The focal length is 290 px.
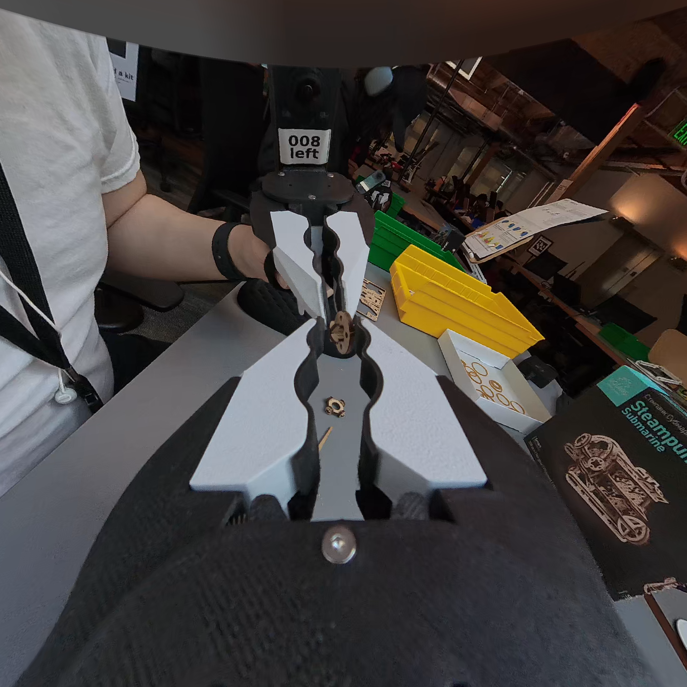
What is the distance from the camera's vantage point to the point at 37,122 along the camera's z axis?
0.169 metres

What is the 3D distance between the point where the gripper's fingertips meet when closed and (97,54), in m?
0.264

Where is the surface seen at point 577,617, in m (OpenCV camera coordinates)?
(0.036, 0.042, 0.045)

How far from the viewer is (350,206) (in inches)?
8.68

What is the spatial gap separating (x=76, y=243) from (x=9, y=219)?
6.1 cm

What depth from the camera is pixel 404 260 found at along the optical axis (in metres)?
0.696

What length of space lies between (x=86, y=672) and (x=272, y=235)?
0.187m

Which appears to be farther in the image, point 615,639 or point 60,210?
point 60,210

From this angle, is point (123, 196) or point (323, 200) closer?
point (323, 200)

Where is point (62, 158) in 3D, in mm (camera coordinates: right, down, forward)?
(-183, -121, 188)

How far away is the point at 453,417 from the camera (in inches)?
3.15

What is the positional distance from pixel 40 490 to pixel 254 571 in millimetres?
209

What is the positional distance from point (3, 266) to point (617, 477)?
0.567 metres

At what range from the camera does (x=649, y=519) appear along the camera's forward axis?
0.951ft

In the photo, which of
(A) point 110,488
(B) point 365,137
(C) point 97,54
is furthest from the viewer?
(B) point 365,137

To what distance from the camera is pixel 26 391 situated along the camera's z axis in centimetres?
19.5

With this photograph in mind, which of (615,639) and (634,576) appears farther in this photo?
(634,576)

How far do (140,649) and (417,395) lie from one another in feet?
0.242

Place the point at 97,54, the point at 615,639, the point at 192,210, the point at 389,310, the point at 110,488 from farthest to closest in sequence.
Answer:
the point at 192,210, the point at 389,310, the point at 97,54, the point at 110,488, the point at 615,639

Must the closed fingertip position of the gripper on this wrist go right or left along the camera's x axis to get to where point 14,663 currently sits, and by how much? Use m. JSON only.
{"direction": "left", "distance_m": 0.141}

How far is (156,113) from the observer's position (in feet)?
6.440

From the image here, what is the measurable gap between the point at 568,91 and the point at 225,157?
507.2 cm

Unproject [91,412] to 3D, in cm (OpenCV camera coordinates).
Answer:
(-20.7, 5.6, 23.6)

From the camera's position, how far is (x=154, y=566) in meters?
0.051

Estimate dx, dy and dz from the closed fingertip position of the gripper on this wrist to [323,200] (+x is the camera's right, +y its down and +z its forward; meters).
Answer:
(-0.013, -0.094, 0.062)

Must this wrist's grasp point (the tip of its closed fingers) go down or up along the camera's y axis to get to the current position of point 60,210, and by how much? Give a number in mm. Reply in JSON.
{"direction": "up", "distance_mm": 77}

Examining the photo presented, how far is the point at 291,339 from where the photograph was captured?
0.374ft
